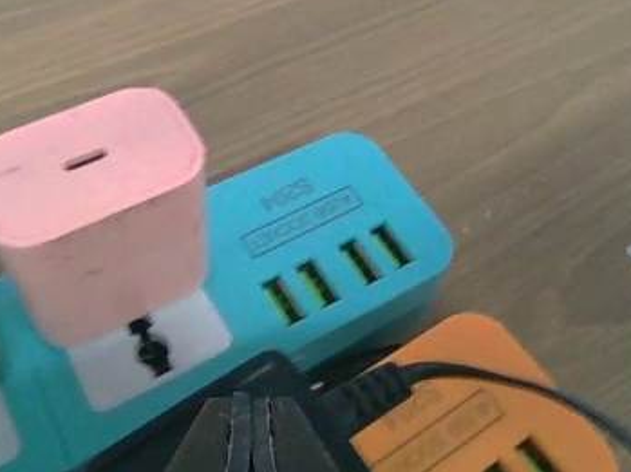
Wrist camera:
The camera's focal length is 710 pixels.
(1) Which of the pink charger or the orange socket strip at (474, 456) leaves more empty space between itself and the top of the image?
Solution: The orange socket strip.
(2) If the picture were rotated 90 degrees to the left, would the orange socket strip sit below or above the pink charger?
Solution: Above.
(3) If a scanner read the photo column by column starting from the left, which would it reach first: the orange socket strip or the pink charger?
Solution: The pink charger.
(4) In pixel coordinates where y counts downward from the top row, which of the orange socket strip or the pink charger has the larger y value?
Solution: The orange socket strip.
